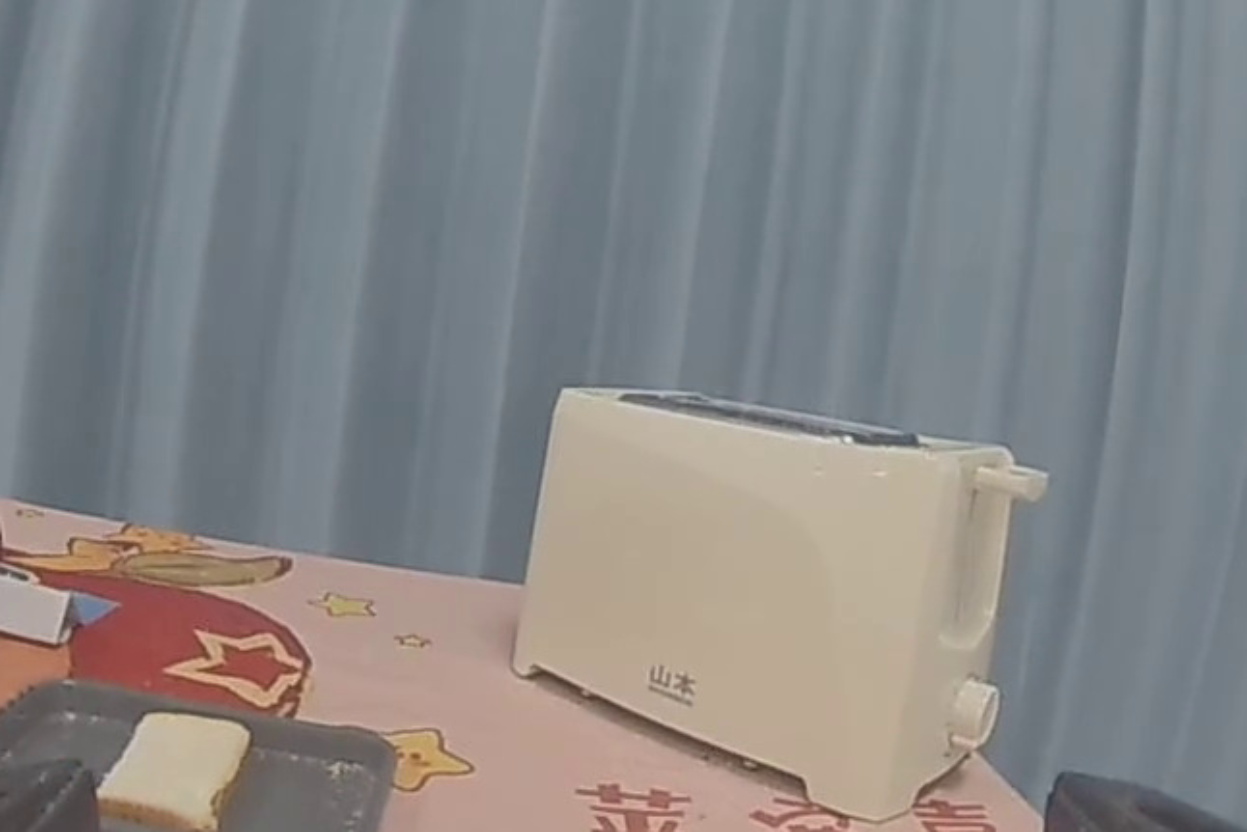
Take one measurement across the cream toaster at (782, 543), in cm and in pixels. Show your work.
Physical size ≈ 15.7 cm
Edge pixels: (746, 757), (805, 415)
Size in pixels = √((805 − 746)² + (757 − 415)²) = 347 px
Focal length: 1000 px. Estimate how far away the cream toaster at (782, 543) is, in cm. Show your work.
Depth = focal length × physical size / size in pixels = 1000 × 15.7 / 347 = 45.2 cm
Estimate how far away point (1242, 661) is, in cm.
121.4
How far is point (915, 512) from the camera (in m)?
0.398
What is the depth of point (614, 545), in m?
0.485
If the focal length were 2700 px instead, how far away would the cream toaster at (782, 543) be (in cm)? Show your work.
Depth = focal length × physical size / size in pixels = 2700 × 15.7 / 347 = 122.2 cm
